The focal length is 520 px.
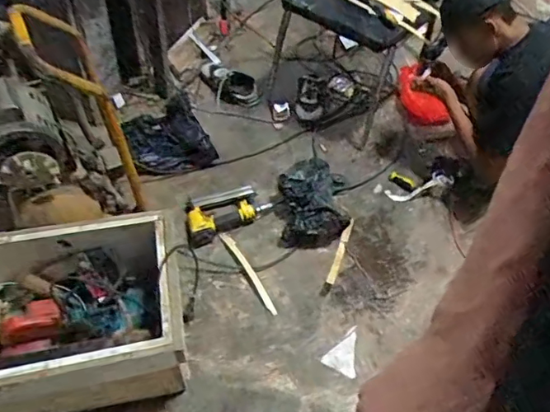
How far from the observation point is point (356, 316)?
143.0 cm

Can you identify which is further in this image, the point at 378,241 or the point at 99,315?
the point at 378,241

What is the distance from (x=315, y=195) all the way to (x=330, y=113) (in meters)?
0.514

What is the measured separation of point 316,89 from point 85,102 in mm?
899

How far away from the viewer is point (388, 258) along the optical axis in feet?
5.140

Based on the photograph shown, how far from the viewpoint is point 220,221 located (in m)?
1.618

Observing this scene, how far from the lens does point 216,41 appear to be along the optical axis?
7.719 ft

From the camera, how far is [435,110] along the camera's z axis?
1.972 meters

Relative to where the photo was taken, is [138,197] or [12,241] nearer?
[12,241]

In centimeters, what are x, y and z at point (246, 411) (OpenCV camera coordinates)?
(-6.8, 48.7, 124.2)

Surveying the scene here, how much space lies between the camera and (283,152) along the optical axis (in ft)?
6.112

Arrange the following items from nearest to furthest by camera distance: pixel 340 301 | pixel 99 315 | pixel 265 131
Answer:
pixel 99 315
pixel 340 301
pixel 265 131

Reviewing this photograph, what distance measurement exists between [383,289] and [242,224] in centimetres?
47.1

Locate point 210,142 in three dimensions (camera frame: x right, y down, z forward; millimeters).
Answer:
(-223, -221, 1843)

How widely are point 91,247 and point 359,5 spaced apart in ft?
3.597

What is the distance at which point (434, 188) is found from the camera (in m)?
1.695

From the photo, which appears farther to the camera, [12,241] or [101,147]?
[101,147]

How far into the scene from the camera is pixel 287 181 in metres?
1.606

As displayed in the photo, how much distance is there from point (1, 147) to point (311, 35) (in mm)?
1492

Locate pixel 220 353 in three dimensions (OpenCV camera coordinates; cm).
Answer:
(-13.9, 38.0, 135.2)

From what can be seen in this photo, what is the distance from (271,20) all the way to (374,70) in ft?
1.715

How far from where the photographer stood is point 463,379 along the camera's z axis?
29.7 cm

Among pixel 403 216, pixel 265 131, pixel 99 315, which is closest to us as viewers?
pixel 99 315
